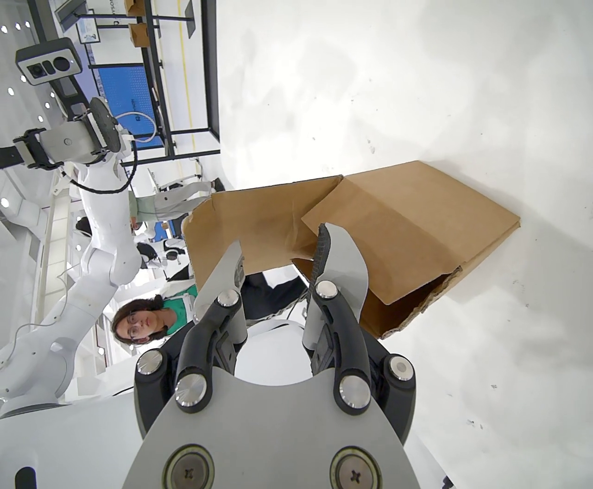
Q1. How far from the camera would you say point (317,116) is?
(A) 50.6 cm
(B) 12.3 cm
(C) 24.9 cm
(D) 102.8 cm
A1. C

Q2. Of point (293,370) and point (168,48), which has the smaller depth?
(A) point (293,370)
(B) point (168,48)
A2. A

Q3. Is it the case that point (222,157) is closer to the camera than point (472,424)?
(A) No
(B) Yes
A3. A

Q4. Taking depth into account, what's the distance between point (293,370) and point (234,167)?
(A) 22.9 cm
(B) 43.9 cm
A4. B

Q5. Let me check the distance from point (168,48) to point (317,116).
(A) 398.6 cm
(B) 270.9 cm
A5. A

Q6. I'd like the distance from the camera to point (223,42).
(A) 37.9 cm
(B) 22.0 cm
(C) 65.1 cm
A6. A

